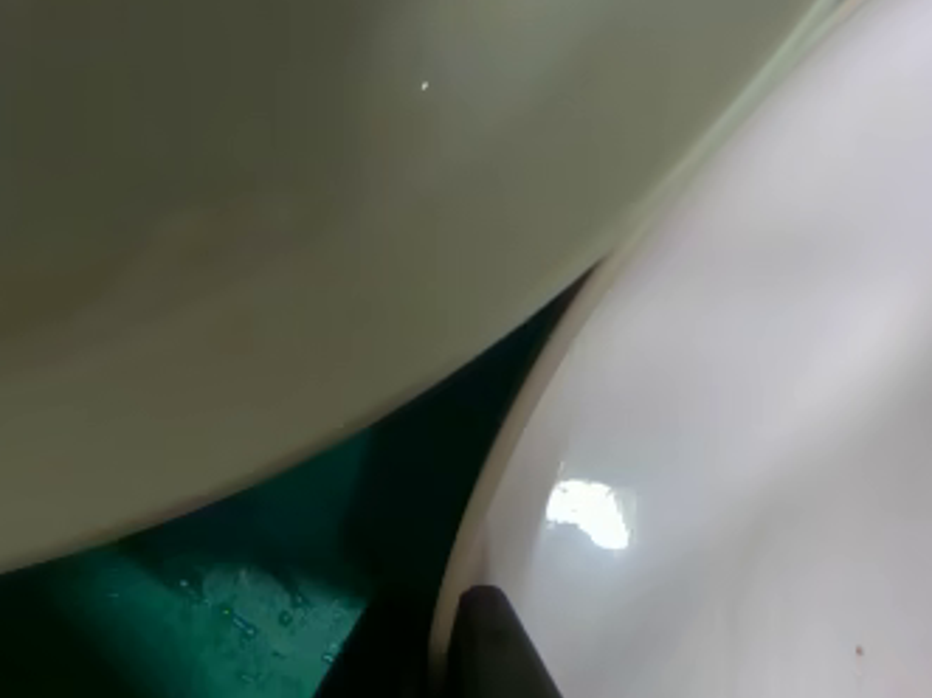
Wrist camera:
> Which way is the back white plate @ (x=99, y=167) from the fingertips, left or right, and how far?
Left: 1.2in
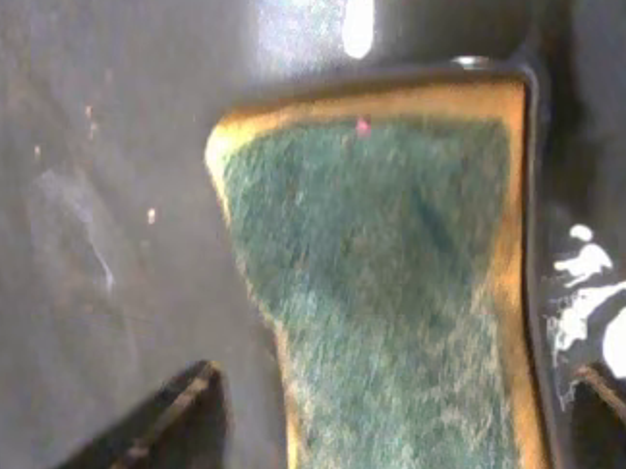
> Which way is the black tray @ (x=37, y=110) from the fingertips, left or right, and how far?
Left: 2.9in
